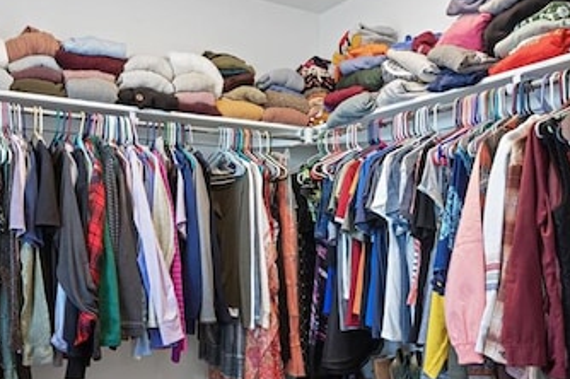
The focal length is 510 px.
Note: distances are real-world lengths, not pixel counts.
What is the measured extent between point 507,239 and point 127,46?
205 cm

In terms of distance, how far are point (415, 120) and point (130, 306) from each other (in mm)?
1474

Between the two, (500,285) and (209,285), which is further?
(209,285)

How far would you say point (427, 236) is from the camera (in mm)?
1874

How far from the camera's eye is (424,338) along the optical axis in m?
1.83

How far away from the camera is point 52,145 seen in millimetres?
2000

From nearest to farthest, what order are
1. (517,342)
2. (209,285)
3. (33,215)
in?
(517,342) < (33,215) < (209,285)

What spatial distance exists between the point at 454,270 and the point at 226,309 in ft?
3.27

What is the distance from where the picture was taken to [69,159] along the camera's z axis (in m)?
1.88

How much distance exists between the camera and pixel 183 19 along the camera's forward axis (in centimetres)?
286

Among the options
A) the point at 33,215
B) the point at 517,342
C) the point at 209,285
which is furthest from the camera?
the point at 209,285

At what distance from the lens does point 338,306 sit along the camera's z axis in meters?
2.28

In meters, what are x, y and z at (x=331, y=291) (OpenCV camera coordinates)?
(0.21, 0.48, 2.36)

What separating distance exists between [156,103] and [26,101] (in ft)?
1.77

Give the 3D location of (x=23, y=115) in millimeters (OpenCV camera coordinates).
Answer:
(-1155, -323, 2180)

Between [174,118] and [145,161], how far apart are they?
1.14ft

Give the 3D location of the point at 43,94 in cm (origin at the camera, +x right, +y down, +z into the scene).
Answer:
(-100, -39, 206)

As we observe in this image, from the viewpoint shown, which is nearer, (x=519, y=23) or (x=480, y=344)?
(x=480, y=344)

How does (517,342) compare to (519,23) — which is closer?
(517,342)

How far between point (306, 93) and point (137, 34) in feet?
3.17

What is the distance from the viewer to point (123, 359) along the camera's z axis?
8.12 ft

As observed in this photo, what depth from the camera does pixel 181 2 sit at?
286cm

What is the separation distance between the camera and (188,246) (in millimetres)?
2132
